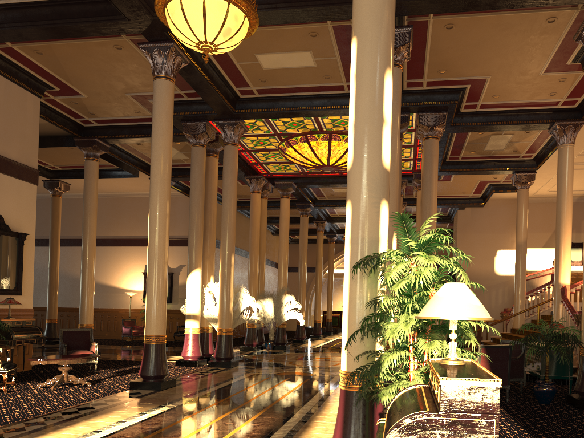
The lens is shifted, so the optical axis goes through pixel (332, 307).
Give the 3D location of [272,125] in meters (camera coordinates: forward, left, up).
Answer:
(12.85, 1.57, 4.72)

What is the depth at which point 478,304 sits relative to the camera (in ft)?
8.57

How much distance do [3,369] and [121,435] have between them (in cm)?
381

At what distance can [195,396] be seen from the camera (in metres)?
7.91

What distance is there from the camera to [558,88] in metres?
10.5

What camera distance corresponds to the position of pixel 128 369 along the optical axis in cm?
1119

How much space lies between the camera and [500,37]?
8.63m

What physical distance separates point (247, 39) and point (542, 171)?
12.0m

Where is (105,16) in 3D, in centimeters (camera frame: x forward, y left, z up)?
(781, 362, 458)

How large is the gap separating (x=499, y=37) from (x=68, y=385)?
9640 mm

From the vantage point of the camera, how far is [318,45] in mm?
8983

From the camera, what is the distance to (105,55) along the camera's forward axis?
31.1 feet

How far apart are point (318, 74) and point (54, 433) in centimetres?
814

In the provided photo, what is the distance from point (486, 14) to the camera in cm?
793

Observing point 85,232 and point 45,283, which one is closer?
point 85,232

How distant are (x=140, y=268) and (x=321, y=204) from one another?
27.0 ft

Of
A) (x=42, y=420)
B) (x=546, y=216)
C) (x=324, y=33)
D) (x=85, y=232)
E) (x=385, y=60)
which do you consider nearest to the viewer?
(x=385, y=60)

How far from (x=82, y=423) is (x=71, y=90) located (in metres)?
8.59

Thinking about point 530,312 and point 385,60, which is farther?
point 530,312

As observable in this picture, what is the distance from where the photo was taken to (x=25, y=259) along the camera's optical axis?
34.5 feet

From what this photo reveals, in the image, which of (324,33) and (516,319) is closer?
(324,33)

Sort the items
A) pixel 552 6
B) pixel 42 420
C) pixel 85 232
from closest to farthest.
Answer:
pixel 42 420 < pixel 552 6 < pixel 85 232

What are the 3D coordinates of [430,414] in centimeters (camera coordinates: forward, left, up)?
(207, -42, -45)
